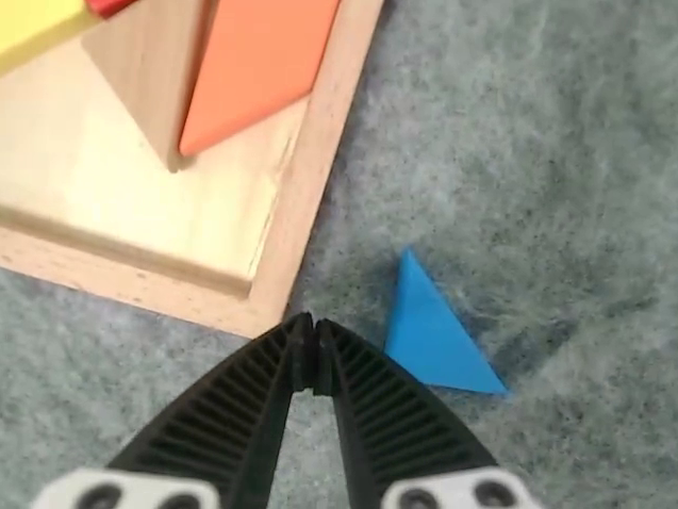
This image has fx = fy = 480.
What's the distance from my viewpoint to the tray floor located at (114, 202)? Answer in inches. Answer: Roughly 4.8 in.
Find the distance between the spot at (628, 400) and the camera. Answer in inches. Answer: Somewhere near 5.4 in.
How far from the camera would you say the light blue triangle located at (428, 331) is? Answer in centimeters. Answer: 12.5 cm or so.
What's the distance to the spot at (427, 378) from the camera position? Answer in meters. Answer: 0.127 m or so.
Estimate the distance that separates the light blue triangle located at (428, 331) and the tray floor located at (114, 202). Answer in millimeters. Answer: ~86 mm
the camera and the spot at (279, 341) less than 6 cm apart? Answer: No.
